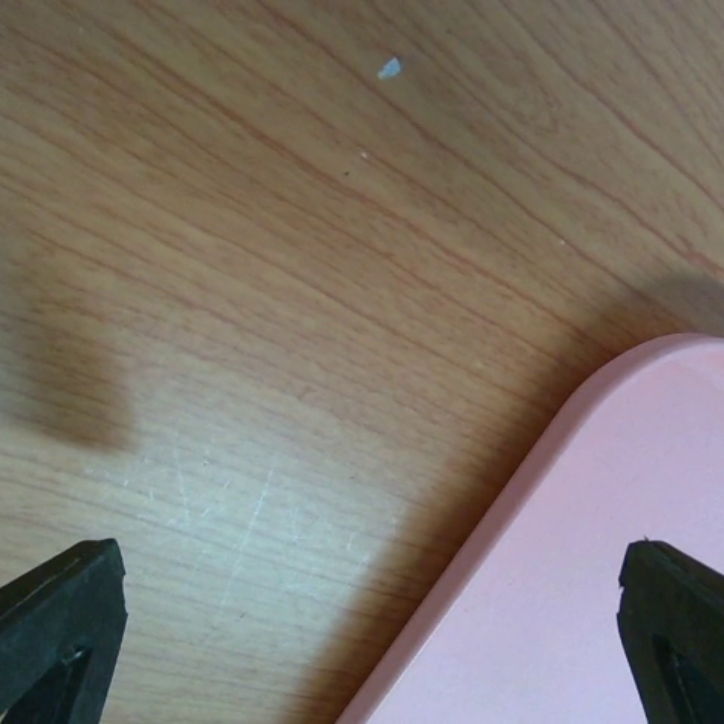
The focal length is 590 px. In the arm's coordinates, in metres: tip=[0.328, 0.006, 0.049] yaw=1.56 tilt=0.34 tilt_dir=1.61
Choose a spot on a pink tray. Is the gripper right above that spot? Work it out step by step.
Pink tray: pixel (687, 445)
Going straight down, the gripper lands at: (316, 459)
Error right in the picture: about 0.102 m
Error up in the picture: about -0.015 m (as if seen from straight overhead; perspective puts the point's pixel above the landing spot)
Picture right, in the arm's axes = (cos(yaw), sin(yaw)) = (cos(1.56), sin(1.56)) = (0.011, 1.000)
Picture up, in the arm's axes = (-sin(yaw), cos(yaw)) = (-1.000, 0.011)
Move = error right * picture right + error up * picture up = 0.102 * (0.011, 1.000) + (-0.015) * (-1.000, 0.011) = (0.016, 0.102) m
Target = tip + move = (0.328, 0.006) + (0.016, 0.102) = (0.344, 0.108) m
Distance to move = sqrt(0.016^2 + 0.102^2) = 0.103 m
Lined up (within 0.02 m)? 0.103 >= 0.02, so no
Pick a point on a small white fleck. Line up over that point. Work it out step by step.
Small white fleck: pixel (392, 68)
Going straight down, the gripper lands at: (316, 459)
Error right in the picture: about 0.016 m
Error up in the picture: about 0.076 m
Picture right, in the arm's axes = (cos(yaw), sin(yaw)) = (cos(1.56), sin(1.56)) = (0.011, 1.000)
Picture up, in the arm's axes = (-sin(yaw), cos(yaw)) = (-1.000, 0.011)
Move = error right * picture right + error up * picture up = 0.016 * (0.011, 1.000) + 0.076 * (-1.000, 0.011) = (-0.076, 0.017) m
Target = tip + move = (0.328, 0.006) + (-0.076, 0.017) = (0.252, 0.023) m
Distance to move = sqrt((-0.076)^2 + 0.017^2) = 0.078 m
Lined up before moving (within 0.02 m)? 0.078 >= 0.02, so no
